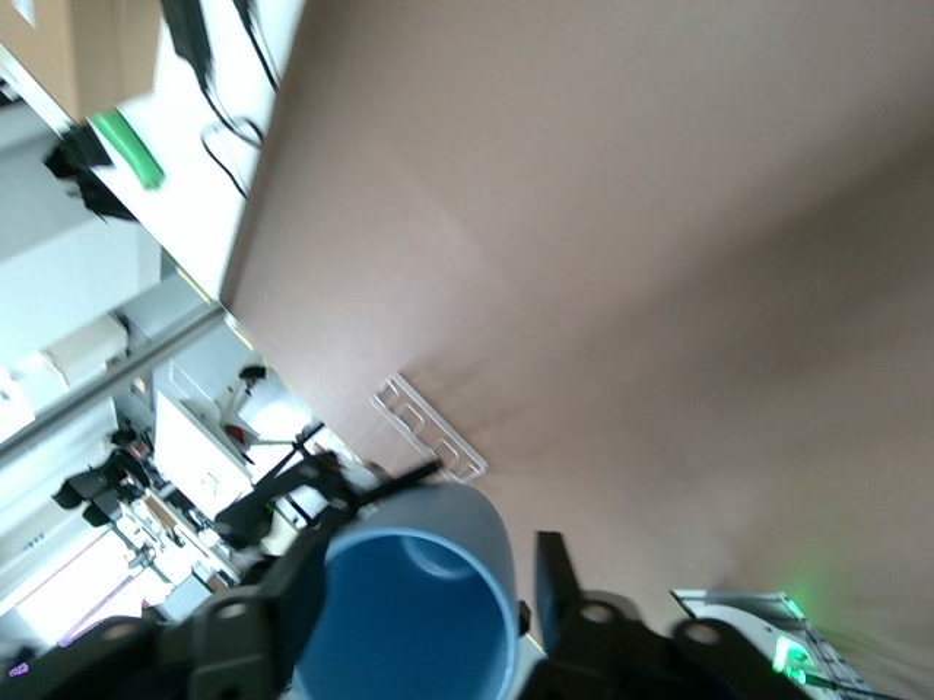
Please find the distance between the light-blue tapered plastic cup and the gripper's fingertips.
About 16.4 cm.
